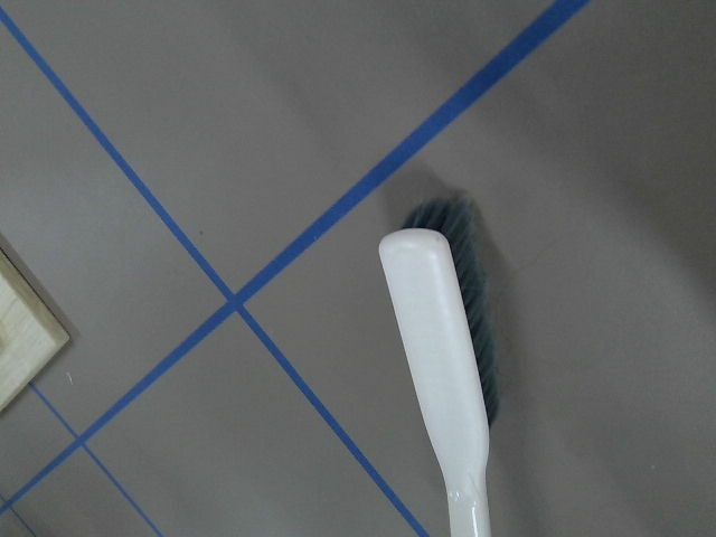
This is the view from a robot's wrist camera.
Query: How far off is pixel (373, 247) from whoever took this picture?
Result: approximately 33.0 centimeters
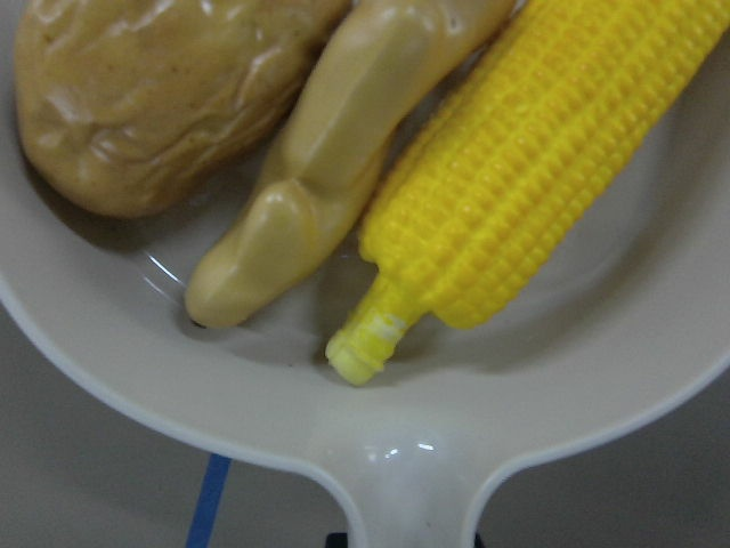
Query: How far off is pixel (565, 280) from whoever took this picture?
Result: approximately 18.2 centimeters
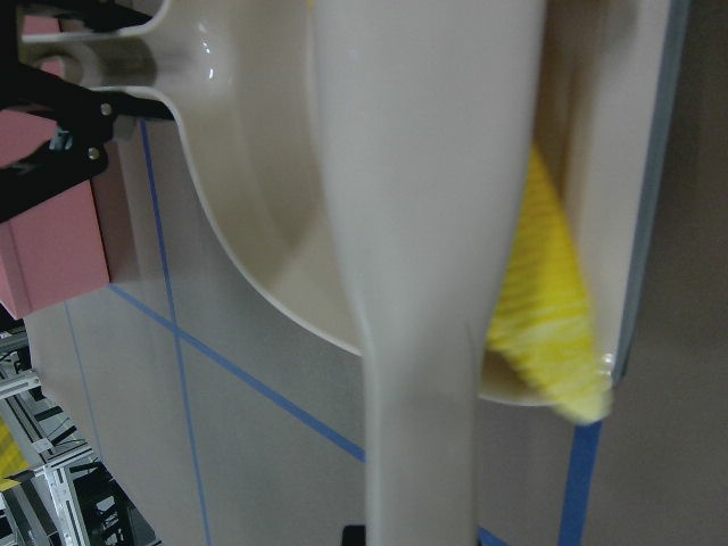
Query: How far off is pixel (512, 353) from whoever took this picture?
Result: approximately 17.5 centimeters
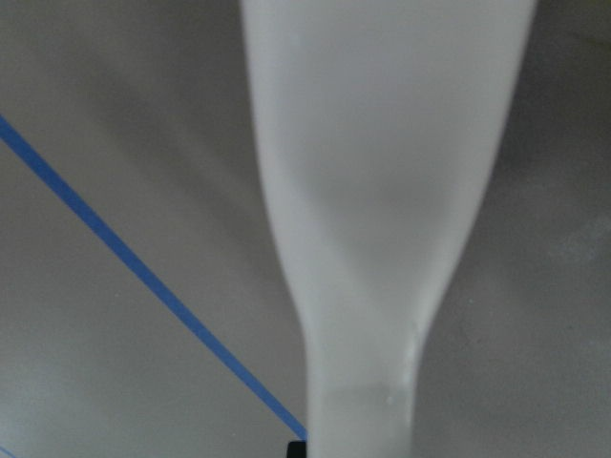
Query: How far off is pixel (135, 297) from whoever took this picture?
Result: approximately 21.7 centimeters
